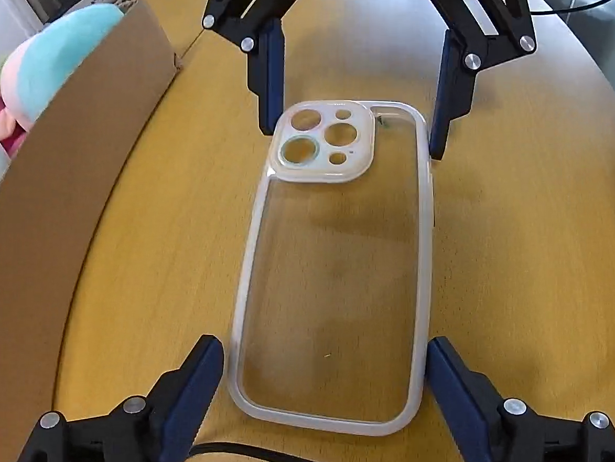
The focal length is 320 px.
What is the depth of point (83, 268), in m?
0.171
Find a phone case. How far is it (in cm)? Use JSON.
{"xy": [331, 311], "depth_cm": 14.2}
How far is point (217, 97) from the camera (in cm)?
21.5
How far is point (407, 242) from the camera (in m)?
0.150
